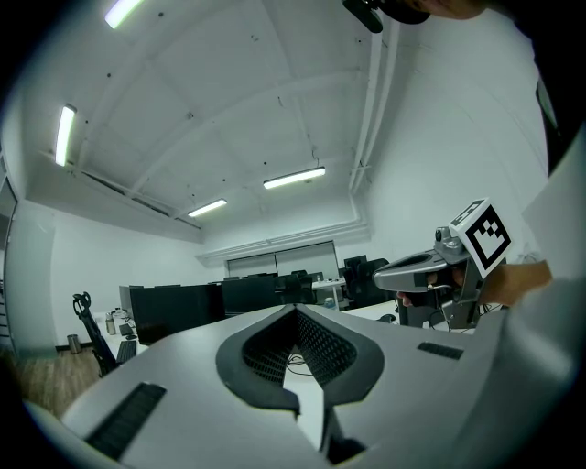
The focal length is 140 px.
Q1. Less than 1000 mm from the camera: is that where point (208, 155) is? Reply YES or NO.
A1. NO

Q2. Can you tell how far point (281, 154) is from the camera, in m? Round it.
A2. The depth is 2.55 m.

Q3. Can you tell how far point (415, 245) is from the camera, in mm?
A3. I'd say 1667 mm.

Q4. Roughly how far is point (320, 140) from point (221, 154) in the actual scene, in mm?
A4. ~1938 mm

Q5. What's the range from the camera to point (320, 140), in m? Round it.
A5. I'd estimate 2.33 m.

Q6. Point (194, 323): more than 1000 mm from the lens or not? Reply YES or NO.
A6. NO

